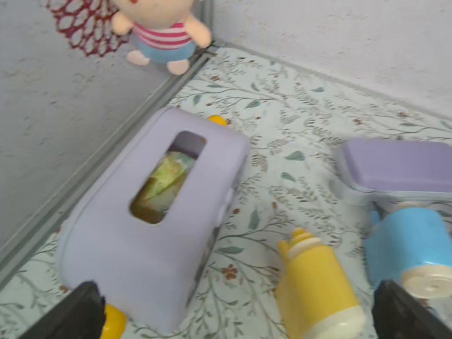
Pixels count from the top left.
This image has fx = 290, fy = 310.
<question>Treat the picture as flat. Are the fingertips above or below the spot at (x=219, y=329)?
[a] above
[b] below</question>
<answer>[a] above</answer>
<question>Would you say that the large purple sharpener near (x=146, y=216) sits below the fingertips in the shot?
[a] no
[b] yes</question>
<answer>[a] no</answer>
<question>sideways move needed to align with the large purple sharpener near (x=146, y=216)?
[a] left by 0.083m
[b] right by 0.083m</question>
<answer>[a] left by 0.083m</answer>
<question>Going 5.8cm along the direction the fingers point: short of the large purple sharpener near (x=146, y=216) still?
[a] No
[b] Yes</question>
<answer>[b] Yes</answer>
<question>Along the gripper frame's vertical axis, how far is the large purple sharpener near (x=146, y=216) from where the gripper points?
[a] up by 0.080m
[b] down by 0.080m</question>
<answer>[b] down by 0.080m</answer>
